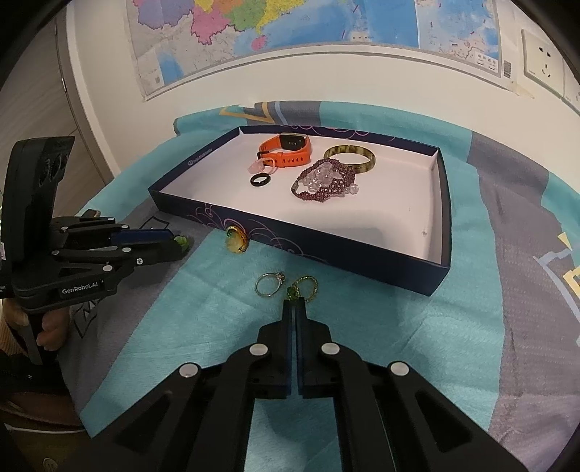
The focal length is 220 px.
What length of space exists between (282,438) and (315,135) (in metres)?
0.315

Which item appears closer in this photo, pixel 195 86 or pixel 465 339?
pixel 465 339

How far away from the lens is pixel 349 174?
0.192 m

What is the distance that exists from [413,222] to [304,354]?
14.9cm

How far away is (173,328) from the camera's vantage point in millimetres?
136

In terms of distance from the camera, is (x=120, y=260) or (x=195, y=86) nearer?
(x=120, y=260)

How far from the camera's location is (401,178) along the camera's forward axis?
21.2 centimetres

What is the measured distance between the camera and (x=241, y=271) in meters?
0.162

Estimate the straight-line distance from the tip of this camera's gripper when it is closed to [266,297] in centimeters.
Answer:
2.4

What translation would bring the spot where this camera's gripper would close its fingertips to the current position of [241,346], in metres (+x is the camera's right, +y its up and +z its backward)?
(-0.031, -0.021, 0.005)

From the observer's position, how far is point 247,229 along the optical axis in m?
0.169

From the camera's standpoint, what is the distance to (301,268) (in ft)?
0.510

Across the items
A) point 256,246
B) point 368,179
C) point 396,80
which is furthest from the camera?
point 396,80

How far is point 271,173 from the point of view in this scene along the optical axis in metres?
0.243

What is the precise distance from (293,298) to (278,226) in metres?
0.049

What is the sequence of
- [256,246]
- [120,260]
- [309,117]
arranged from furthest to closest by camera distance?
[309,117] > [256,246] > [120,260]

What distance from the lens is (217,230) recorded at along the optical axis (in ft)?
0.644

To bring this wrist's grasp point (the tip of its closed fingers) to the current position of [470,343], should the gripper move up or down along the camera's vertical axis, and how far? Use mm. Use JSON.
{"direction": "down", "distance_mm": 21}

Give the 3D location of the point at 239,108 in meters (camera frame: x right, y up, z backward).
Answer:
(-0.108, 0.300, -0.387)

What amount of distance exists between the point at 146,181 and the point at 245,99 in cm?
26.3

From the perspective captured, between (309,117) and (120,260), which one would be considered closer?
(120,260)

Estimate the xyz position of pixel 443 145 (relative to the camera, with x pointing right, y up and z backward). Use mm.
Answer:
(231, 160, -250)

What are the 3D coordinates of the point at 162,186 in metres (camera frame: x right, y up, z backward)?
(-0.157, 0.080, -0.232)

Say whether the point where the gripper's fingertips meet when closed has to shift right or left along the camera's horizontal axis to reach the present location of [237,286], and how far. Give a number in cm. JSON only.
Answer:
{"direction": "left", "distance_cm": 3.9}

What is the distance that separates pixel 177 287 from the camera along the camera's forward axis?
159 millimetres

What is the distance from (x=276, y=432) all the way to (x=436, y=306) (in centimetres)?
12.1

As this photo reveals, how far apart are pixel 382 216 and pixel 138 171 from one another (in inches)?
17.96
